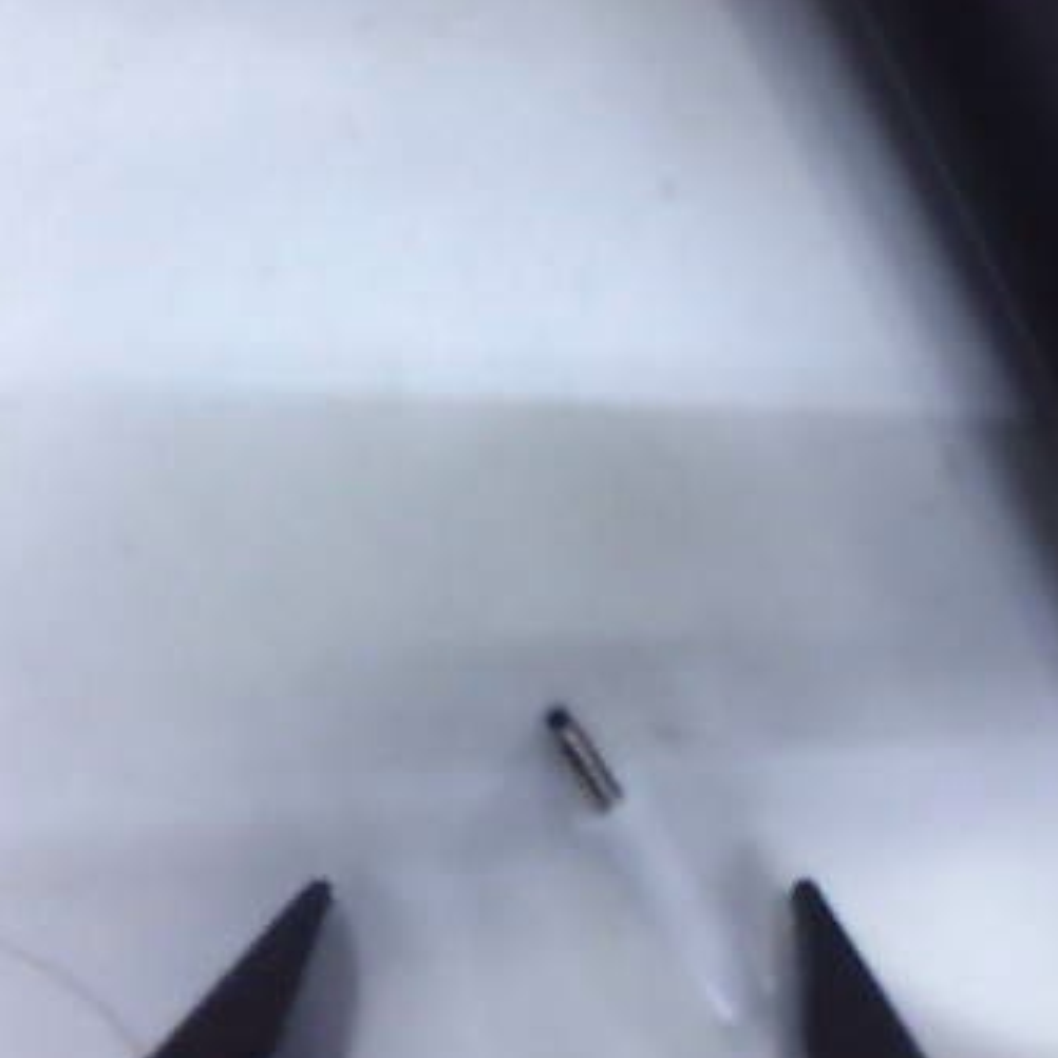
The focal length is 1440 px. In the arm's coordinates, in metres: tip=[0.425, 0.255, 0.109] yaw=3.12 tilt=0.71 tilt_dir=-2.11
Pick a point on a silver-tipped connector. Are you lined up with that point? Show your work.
Silver-tipped connector: pixel (581, 758)
Where the gripper would land if lowered straight down: (517, 847)
Gap right in the picture ≈ 0.005 m
Gap up in the picture ≈ 0.006 m
Picture right, in the arm's axes = (cos(yaw), sin(yaw)) = (cos(3.12), sin(3.12)) = (-1.000, 0.022)
Picture up, in the arm's axes = (-sin(yaw), cos(yaw)) = (-0.022, -1.000)
Move = gap right · picture right + gap up · picture up = 0.005 · (-1.000, 0.022) + 0.006 · (-0.022, -1.000) = (-0.005, -0.006) m
New position = tip + move = (0.425, 0.255) + (-0.005, -0.006) = (0.420, 0.249) m
Length of the move = √((-0.005)² + (-0.006)²) = 0.008 m
Lined up (within 0.02 m)? 0.008 < 0.02, so yes
